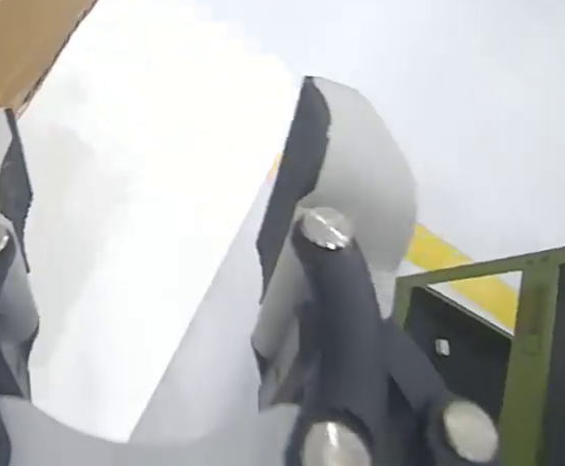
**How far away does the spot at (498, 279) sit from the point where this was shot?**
approx. 54.1 inches

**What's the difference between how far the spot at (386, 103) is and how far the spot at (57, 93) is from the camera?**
approx. 38.9 inches

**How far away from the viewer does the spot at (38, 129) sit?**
approx. 16.1 inches

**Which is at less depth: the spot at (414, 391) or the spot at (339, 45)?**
the spot at (414, 391)

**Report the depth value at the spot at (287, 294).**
approx. 3.5 inches

